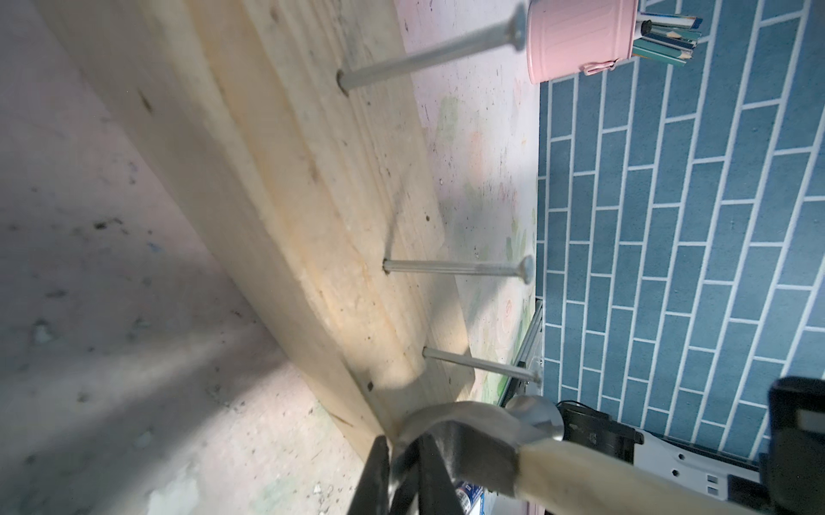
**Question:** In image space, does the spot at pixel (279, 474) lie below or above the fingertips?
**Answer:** below

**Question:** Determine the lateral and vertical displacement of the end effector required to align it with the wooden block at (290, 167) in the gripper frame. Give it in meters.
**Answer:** 0.026 meters to the left, 0.079 meters up

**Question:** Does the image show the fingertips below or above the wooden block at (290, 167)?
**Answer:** below

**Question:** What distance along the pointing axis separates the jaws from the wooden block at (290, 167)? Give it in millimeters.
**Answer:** 9 millimeters

